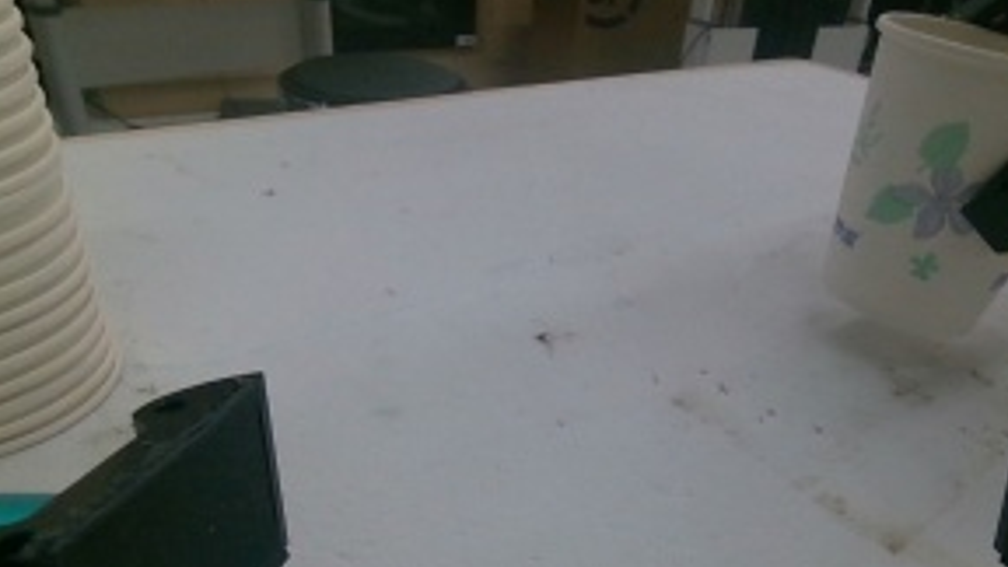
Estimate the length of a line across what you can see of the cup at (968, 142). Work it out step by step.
Physical size ≈ 9.5 cm
Opposite edges: (908, 332), (1003, 35)
Apparent size = sqrt((1003 - 908)^2 + (332 - 35)^2) = 312 px
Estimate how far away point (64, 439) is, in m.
0.19
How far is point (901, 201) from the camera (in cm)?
22.4
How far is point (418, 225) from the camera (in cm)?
30.8
